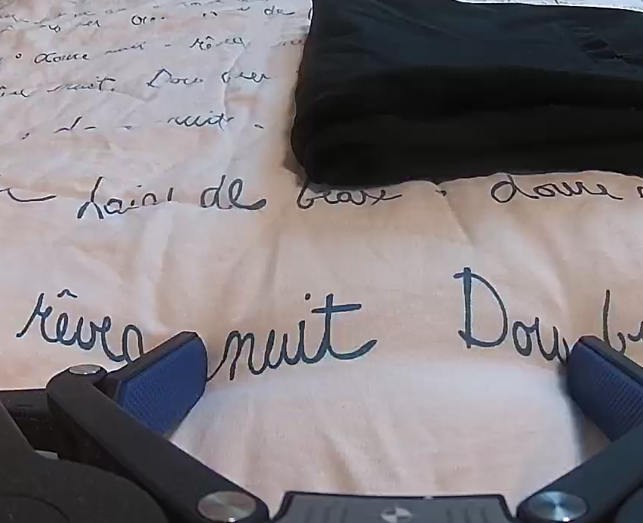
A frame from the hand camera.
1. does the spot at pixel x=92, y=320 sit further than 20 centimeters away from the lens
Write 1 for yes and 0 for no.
0
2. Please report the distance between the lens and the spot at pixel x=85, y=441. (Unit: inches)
Roughly 3.3 inches.
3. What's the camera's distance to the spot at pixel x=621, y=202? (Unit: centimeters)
Roughly 18.7 centimeters.
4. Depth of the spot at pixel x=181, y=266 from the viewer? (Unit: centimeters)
Roughly 17.5 centimeters.
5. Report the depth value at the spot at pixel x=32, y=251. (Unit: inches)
Roughly 6.9 inches.
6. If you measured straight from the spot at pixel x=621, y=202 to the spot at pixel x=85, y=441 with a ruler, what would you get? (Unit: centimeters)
Roughly 18.9 centimeters.
